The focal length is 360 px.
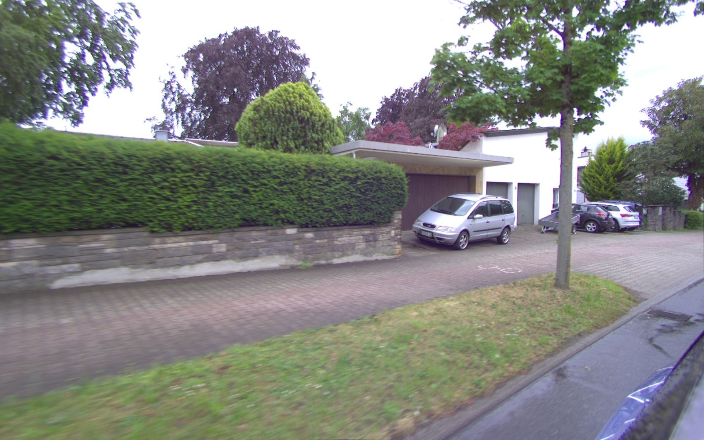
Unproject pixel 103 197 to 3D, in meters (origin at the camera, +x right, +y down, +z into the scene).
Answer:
(-3.76, -0.26, 5.61)

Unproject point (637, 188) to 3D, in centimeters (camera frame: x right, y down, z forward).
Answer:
(2241, -205, 2812)

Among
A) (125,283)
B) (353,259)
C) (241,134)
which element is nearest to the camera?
(125,283)

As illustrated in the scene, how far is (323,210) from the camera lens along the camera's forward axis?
833 cm

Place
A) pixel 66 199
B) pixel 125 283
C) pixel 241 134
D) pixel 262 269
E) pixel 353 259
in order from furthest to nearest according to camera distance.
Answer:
1. pixel 241 134
2. pixel 353 259
3. pixel 262 269
4. pixel 125 283
5. pixel 66 199

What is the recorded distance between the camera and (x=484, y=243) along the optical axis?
13.3m

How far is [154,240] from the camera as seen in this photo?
6.18m

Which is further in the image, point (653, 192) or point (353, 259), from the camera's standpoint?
point (653, 192)

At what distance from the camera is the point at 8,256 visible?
5.01 meters

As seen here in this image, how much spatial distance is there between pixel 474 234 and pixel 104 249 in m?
10.4

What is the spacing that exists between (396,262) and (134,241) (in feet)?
18.5

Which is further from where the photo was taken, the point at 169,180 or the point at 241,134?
the point at 241,134

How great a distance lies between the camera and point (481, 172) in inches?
663

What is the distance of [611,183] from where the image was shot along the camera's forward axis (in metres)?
29.7

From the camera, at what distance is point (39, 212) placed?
5.12m

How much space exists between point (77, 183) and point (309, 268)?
167 inches

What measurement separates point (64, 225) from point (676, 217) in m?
33.1

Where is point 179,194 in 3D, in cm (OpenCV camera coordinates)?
(-291, -36, 632)

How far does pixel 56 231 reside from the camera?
5.34 m

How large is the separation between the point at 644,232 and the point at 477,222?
15.5 m

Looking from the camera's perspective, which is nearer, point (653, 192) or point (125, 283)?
point (125, 283)

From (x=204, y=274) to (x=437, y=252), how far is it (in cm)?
683

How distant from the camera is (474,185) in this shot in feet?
55.2
